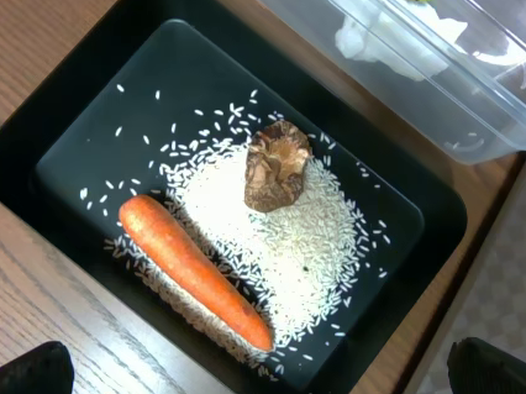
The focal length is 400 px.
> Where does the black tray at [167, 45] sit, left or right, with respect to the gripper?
left
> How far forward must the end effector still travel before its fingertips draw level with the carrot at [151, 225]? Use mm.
154 mm
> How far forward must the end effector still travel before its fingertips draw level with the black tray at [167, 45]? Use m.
0.251 m
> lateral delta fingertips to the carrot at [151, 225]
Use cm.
left by 6.9 cm
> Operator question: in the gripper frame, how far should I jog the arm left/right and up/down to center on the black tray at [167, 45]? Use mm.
left by 70 mm; up by 58 mm
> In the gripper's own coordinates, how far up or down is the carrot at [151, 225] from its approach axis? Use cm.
down by 4.2 cm
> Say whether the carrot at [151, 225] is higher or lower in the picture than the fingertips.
higher
